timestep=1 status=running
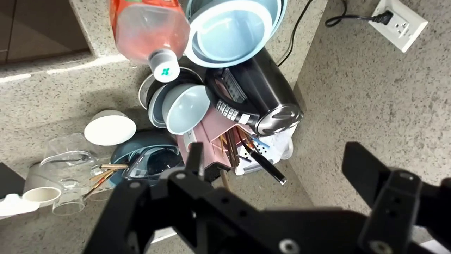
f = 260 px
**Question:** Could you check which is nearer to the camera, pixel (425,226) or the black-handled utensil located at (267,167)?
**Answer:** Pixel (425,226).

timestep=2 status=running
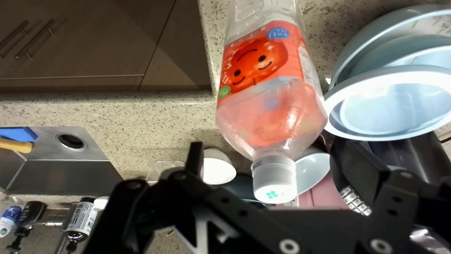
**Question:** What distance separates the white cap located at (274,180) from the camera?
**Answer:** Roughly 17.4 cm.

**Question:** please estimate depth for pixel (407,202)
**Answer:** Roughly 9.2 cm.

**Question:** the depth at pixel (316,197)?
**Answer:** Roughly 59.4 cm.

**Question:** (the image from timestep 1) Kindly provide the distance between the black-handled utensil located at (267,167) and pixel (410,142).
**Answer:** Roughly 34.0 cm.

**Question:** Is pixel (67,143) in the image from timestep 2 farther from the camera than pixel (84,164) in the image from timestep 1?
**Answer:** Yes.

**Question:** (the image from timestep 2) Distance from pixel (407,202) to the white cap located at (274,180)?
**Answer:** Roughly 8.8 cm.

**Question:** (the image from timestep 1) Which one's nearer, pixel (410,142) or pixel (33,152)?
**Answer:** Pixel (410,142).

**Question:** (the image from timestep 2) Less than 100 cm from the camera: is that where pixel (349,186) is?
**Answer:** Yes.

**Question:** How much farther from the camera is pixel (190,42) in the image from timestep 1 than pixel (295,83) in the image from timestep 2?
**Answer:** 30.9 cm.

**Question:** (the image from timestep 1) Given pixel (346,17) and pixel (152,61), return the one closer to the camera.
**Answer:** Pixel (152,61).

